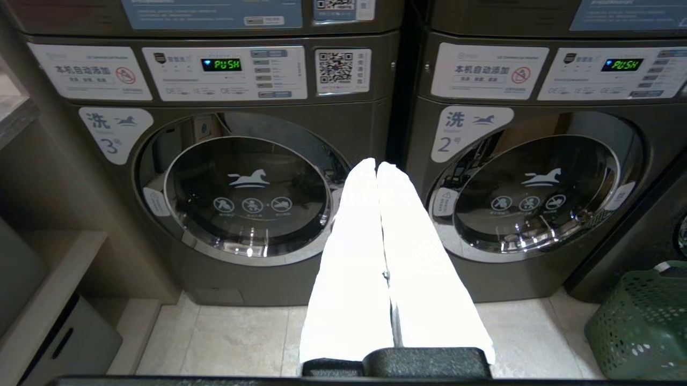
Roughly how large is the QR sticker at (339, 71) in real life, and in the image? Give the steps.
Actual size ≈ 9.7 cm
Edges: (318, 72), (369, 71)
Apparent size = √((369 − 318)² + (72 − 71)²) = 51 px
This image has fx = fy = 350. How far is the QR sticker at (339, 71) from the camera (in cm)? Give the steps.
Distance = focal length × actual size ÷ apparent size = 350 × 9.7 ÷ 51 = 66.6 cm
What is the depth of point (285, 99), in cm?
69.1
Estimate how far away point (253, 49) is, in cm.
61.5
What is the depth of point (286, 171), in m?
0.855
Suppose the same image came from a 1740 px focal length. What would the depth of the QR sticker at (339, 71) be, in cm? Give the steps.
Distance = focal length × actual size ÷ apparent size = 1740 × 9.7 ÷ 51 = 330.9 cm
